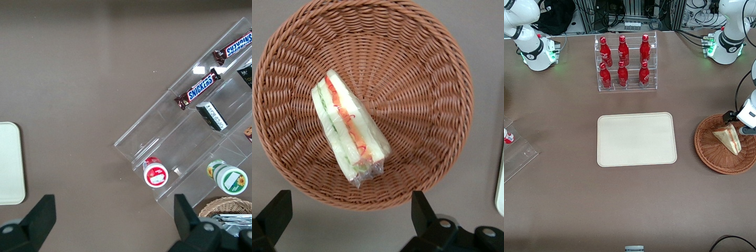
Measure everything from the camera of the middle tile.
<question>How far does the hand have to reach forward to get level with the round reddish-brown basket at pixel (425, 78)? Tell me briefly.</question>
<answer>About 153 mm along the axis.</answer>
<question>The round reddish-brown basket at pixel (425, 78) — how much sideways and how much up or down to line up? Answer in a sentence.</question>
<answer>Move the gripper 96 mm right and 101 mm up.</answer>
